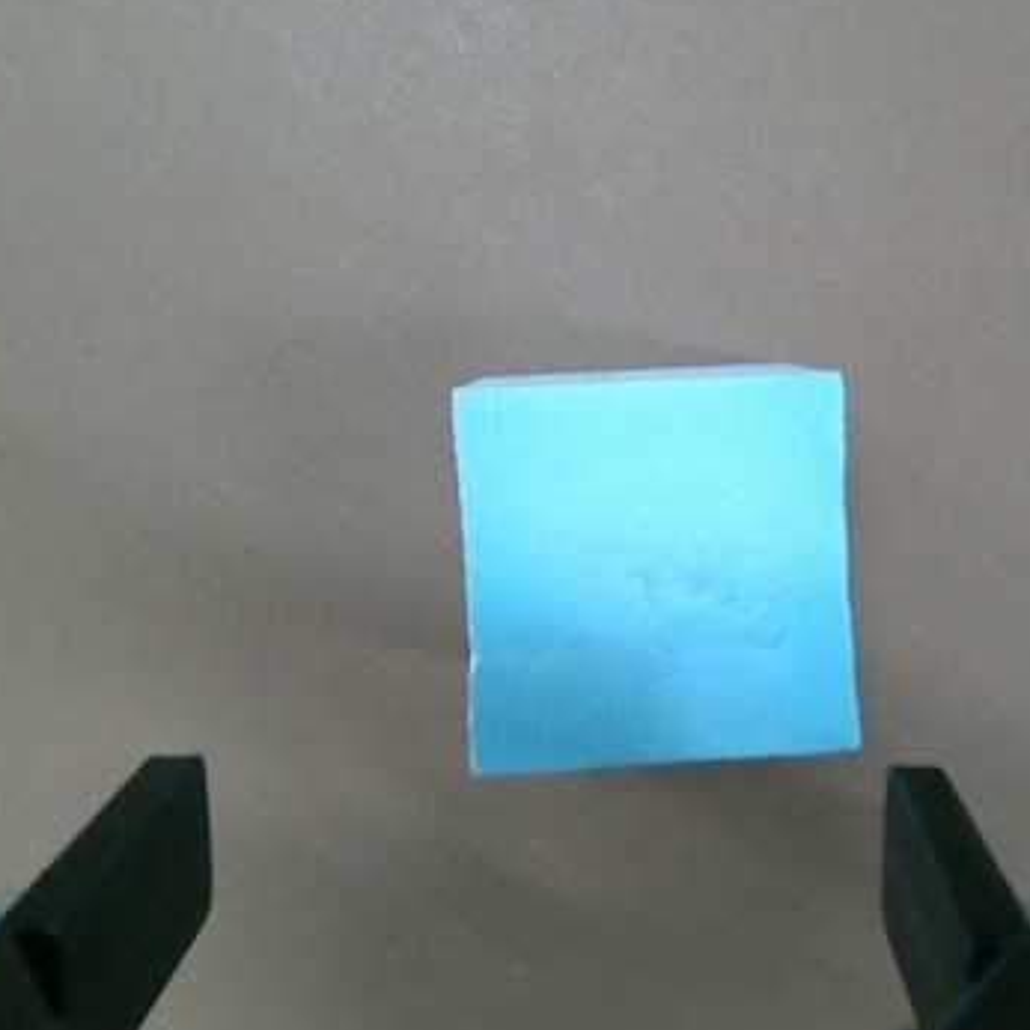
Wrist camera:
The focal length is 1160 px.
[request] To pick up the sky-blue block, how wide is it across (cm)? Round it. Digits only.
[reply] 6
